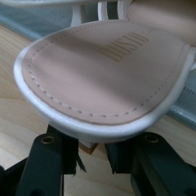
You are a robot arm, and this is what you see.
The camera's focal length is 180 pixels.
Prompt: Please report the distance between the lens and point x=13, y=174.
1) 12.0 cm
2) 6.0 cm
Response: 2)

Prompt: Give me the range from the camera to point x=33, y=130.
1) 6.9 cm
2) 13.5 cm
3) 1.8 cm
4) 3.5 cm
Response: 2)

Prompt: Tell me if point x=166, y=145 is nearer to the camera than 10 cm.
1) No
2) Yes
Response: 2)

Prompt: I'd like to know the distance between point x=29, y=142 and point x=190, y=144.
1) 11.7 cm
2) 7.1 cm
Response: 1)

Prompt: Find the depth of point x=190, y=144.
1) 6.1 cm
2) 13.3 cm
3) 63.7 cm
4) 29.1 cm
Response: 2)

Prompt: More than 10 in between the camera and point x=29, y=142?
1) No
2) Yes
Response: 1)

